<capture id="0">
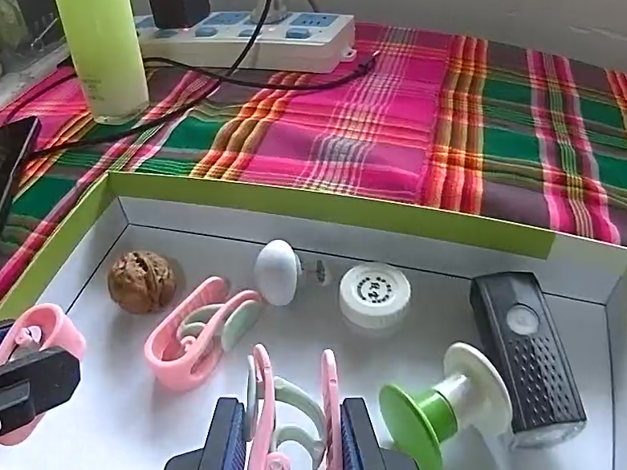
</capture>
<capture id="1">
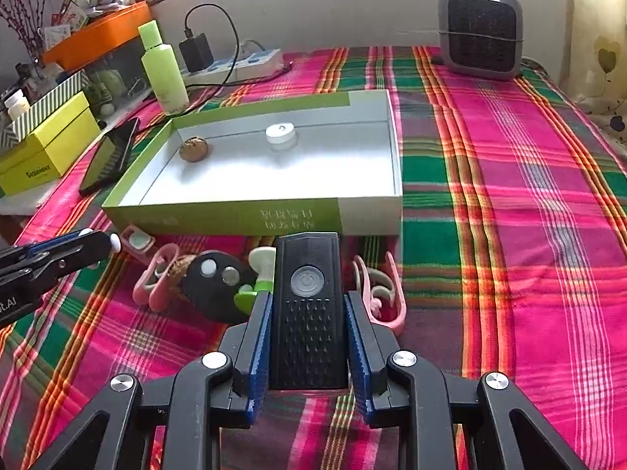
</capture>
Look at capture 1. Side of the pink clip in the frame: left.
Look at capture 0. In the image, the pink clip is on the left.
